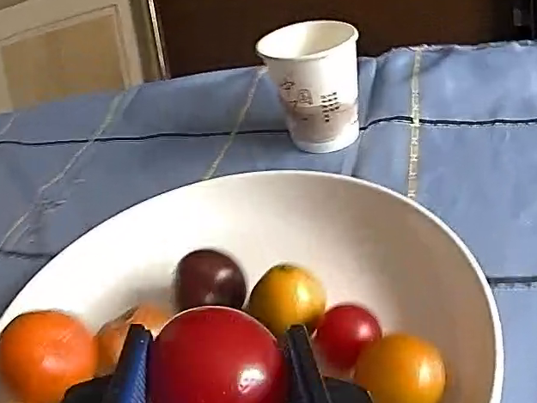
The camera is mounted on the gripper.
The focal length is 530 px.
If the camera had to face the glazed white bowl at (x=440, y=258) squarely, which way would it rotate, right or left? Right.
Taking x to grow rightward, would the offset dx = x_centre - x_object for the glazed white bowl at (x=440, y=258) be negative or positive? Negative.
